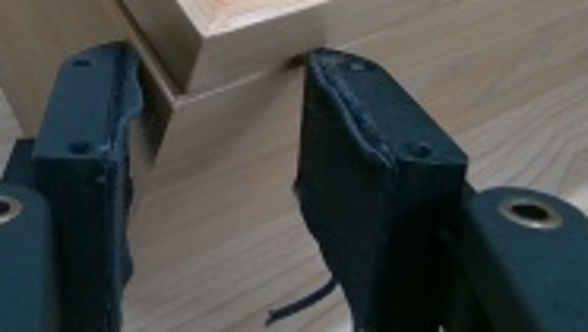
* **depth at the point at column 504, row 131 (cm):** 22
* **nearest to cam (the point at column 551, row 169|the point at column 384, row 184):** point at column 384, row 184
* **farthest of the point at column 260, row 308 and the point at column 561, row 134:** point at column 561, row 134
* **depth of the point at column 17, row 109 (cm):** 16
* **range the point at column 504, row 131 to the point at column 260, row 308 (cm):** 10
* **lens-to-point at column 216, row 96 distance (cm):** 9
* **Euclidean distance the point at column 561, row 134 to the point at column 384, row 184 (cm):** 17
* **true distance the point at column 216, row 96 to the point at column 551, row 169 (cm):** 15
